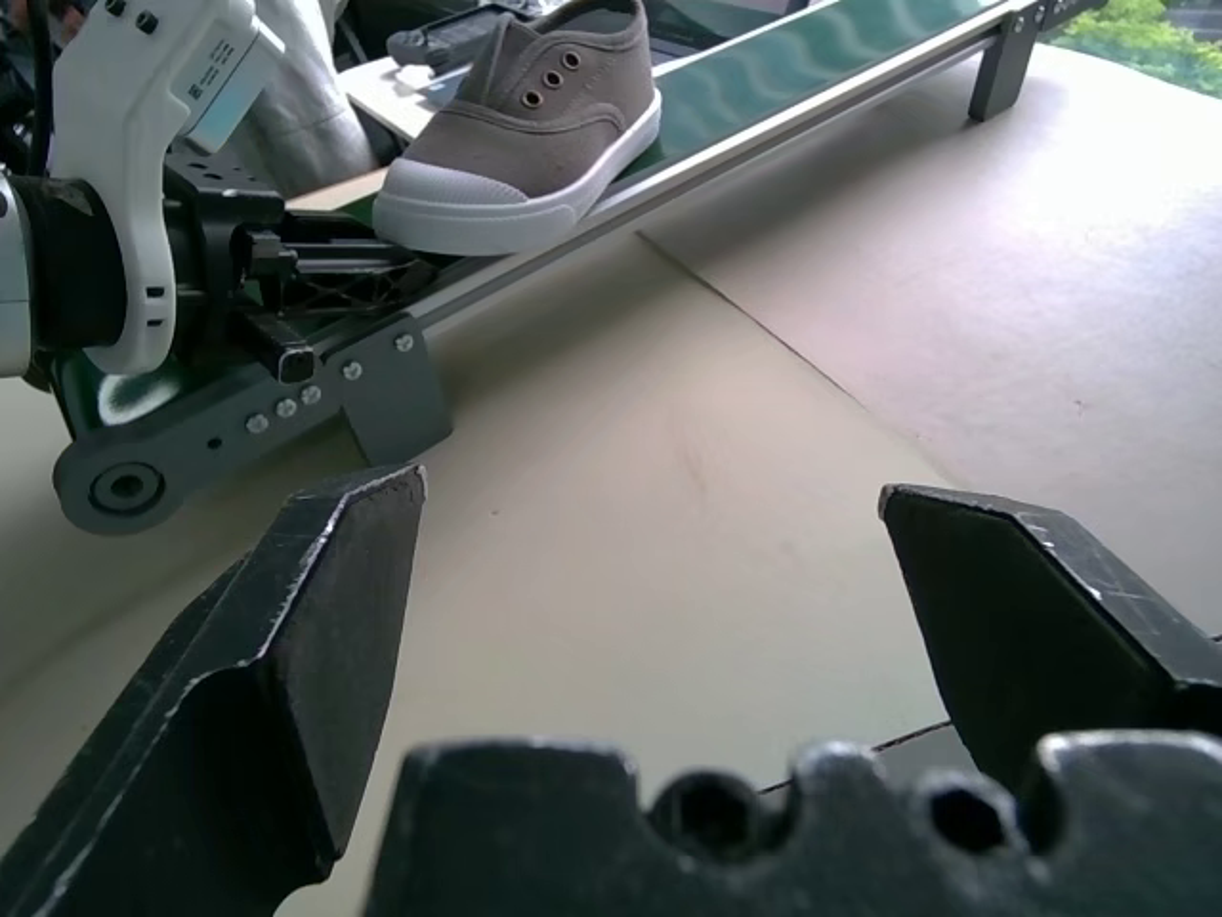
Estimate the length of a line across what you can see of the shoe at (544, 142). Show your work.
True size: about 6.7 cm
Edges: (462, 82), (605, 187)
Size in pixels = sqrt((605 - 462)^2 + (187 - 82)^2) = 177 px
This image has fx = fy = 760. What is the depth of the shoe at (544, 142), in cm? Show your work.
Distance = focal length * true size / size in pixels = 760 * 6.7 / 177 = 28.8 cm
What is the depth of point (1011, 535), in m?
0.08
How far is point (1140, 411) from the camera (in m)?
0.29
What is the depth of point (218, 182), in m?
0.23
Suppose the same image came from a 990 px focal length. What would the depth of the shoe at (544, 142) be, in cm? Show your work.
Distance = focal length * true size / size in pixels = 990 * 6.7 / 177 = 37.5 cm
